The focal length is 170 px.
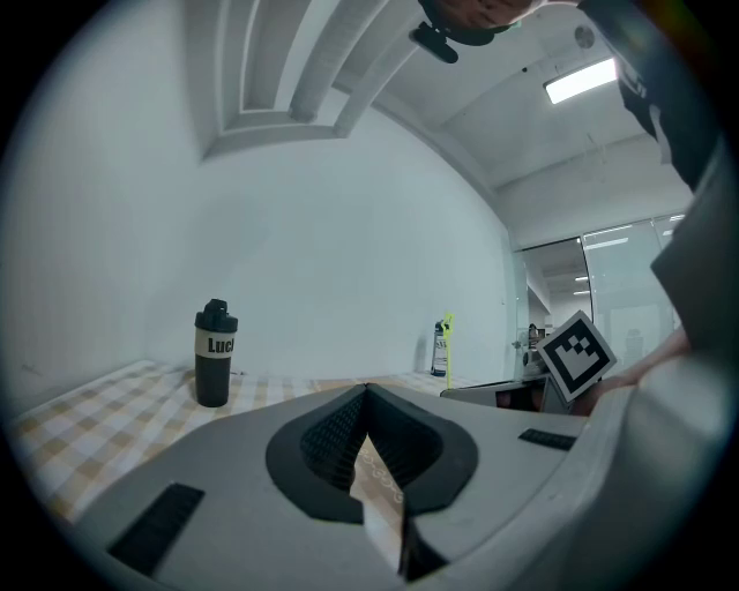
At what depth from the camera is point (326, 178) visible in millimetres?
646

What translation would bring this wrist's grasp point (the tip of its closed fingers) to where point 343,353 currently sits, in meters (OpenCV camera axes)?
(-0.108, 0.164, 0.507)

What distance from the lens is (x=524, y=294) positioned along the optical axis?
190.2cm

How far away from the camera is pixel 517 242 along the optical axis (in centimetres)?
206.8

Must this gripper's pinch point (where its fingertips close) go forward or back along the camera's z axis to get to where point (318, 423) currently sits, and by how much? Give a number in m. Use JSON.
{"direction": "back", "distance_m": 0.051}

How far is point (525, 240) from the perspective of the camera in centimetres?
202.9

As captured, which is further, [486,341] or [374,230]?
[486,341]

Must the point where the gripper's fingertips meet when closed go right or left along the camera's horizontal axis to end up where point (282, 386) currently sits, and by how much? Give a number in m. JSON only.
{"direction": "left", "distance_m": 0.260}

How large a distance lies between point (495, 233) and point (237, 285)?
7.271ft

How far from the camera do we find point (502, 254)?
1.65 meters

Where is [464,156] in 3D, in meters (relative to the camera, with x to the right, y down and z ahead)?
(1.265, -1.870, 1.812)

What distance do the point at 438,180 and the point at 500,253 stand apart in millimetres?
1119

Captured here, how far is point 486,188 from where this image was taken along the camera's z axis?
82.10 inches

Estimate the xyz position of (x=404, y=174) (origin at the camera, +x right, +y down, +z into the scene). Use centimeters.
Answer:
(20.1, -71.4, 90.6)

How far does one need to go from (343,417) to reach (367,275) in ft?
2.11

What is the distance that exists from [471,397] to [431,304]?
767mm

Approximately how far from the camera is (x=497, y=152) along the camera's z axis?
1725 millimetres

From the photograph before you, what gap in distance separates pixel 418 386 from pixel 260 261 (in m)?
0.70

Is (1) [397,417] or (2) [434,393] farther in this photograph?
(2) [434,393]

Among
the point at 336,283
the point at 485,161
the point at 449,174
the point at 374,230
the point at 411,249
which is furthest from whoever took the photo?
the point at 485,161

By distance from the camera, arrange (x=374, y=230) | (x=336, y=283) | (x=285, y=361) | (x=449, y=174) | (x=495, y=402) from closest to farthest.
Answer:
(x=495, y=402), (x=285, y=361), (x=336, y=283), (x=374, y=230), (x=449, y=174)

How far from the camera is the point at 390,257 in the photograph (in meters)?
0.78

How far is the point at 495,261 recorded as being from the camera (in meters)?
1.49

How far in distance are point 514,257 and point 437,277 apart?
5.912ft

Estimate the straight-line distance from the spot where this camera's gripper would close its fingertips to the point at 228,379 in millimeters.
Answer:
380

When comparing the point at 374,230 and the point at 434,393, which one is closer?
the point at 434,393

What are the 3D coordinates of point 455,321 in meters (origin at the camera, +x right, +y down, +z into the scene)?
(0.519, 0.164, 1.001)
